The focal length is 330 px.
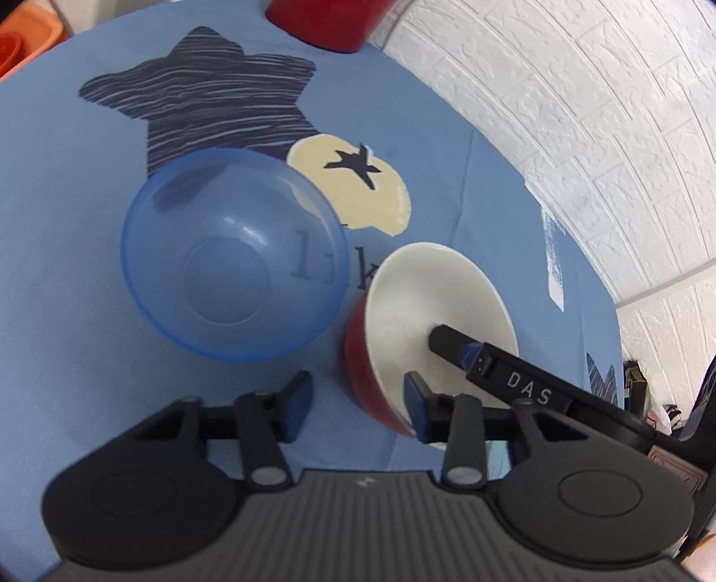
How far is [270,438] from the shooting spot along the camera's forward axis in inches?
2.88

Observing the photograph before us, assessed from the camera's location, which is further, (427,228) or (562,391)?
(427,228)

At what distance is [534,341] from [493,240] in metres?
0.115

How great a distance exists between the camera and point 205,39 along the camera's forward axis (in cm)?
21.7

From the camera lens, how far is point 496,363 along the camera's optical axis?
0.145 meters

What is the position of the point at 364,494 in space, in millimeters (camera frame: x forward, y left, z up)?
(54, 1, -36)

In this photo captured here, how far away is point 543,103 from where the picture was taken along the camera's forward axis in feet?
1.216

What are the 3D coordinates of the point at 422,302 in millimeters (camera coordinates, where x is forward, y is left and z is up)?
(206, -33, -3)

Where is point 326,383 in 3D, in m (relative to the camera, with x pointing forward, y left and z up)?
(0.180, 0.023, -0.047)

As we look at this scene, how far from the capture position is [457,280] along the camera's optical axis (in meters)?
0.198

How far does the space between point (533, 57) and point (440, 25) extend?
5.31 inches

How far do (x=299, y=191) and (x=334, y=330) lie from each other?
0.081 m

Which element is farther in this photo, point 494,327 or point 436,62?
point 436,62

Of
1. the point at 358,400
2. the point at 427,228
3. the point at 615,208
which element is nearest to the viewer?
the point at 358,400

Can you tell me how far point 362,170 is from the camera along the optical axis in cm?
25.9

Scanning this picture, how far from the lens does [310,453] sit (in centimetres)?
16.0

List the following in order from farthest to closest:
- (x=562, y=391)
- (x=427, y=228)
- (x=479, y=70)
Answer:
(x=479, y=70), (x=427, y=228), (x=562, y=391)

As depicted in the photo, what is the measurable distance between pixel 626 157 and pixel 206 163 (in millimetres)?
550

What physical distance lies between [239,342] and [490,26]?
18.54 inches

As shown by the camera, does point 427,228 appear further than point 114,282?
Yes

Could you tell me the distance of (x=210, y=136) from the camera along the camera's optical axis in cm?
19.0

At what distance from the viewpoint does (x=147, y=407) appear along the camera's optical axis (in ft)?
0.407

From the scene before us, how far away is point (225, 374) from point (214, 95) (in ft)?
0.680
